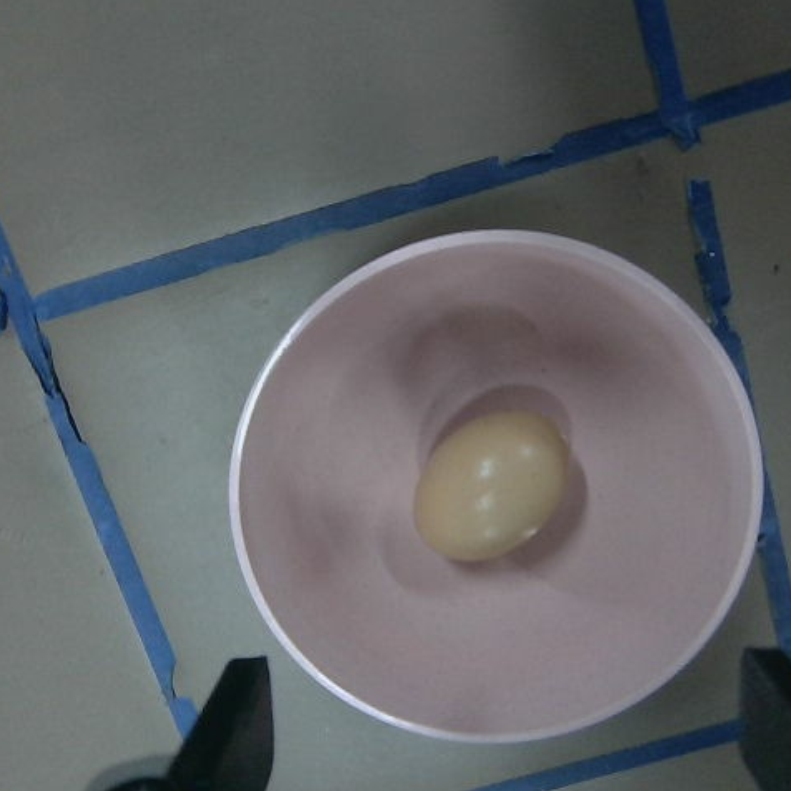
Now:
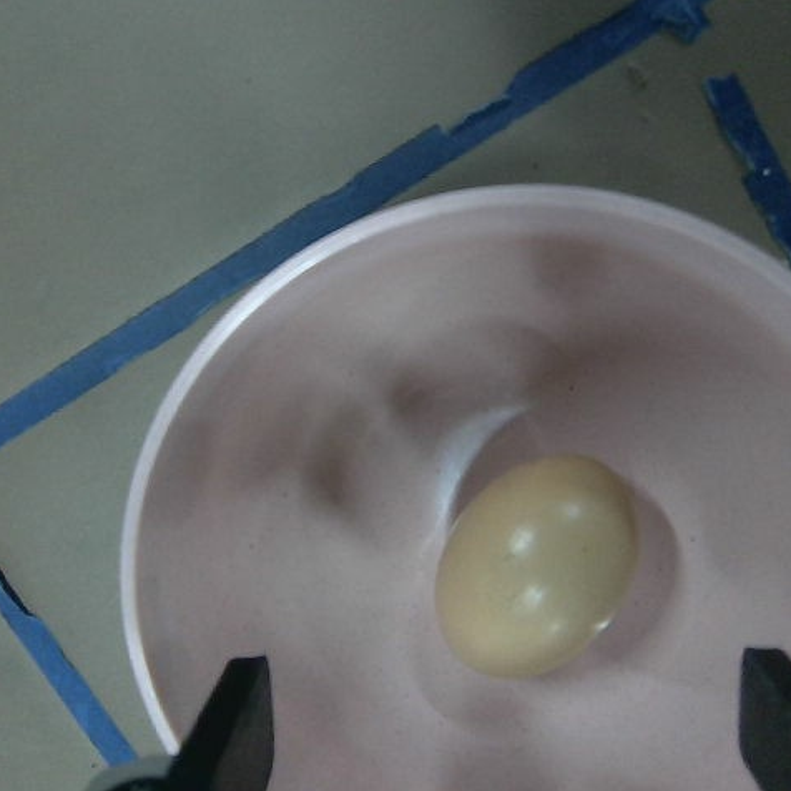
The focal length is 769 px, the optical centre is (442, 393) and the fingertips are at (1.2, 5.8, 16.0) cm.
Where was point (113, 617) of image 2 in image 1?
[151, 460]
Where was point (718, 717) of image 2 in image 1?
[590, 618]
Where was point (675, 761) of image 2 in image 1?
[555, 642]
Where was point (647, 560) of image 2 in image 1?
[562, 501]
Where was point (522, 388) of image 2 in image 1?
[510, 361]
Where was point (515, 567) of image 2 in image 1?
[477, 481]
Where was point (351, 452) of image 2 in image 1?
[378, 377]
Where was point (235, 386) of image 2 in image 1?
[335, 317]
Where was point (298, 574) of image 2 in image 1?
[321, 456]
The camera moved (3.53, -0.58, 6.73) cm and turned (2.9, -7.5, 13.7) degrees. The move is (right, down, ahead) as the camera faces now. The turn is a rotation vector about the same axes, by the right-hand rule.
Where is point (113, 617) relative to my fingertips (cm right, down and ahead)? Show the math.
In image 1: (151, 460)
Lens distortion: small
Without the rotation = (151, 460) rotated by (-2.9, 7.5, -13.7) degrees = (286, 549)
Shift in x = 286 - 113 = 173 px
Pixels from centre = 286 - 442 = -156 px
Depth = (focal length * move right - pixels from centre * move ahead) / shift = (769 * 3.53 - (-156) * 6.73) / 173 = (2714.57 - (-1049.88)) / 173 = 3764.45 / 173 = 21.8 cm
Right of the camera = (x - centre x) * depth / focal length = (113 - 442) * 21.8 / 769 = -9.3 cm
Down from the camera = (y - centre y) * depth / focal length = (617 - 393) * 21.8 / 769 = 6.4 cm
From the fingertips = (right, down, depth) - fingertips = (-9.3, 6.4, 21.8) - (1.2, 5.8, 16.0) = (-10.5, 0.6, 5.8) cm
Would the fingertips close on that exact spot? no
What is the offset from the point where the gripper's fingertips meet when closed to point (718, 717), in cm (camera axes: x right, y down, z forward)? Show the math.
In image 1: (590, 618)
Lens distortion: small
Without the rotation = (590, 618) rotated by (-2.9, 7.5, -13.7) degrees = (758, 614)
Shift in y = 614 - 717 = -103 px
Pixels from centre = 614 - 393 = 221 px
Depth = (focal length * move down - pixels from centre * move ahead) / shift = (769 * (-0.58) - 221 * 6.73) / (-103) = (-446.02 - 1487.33) / (-103) = -1933.35 / (-103) = 18.8 cm
Right of the camera = (x - centre x) * depth / focal length = (718 - 442) * 18.8 / 769 = 6.7 cm
Down from the camera = (y - centre y) * depth / focal length = (717 - 393) * 18.8 / 769 = 7.9 cm
From the fingertips = (right, down, depth) - fingertips = (6.7, 7.9, 18.8) - (1.2, 5.8, 16.0) = (5.5, 2.1, 2.8) cm
Would the fingertips close on that exact spot? no
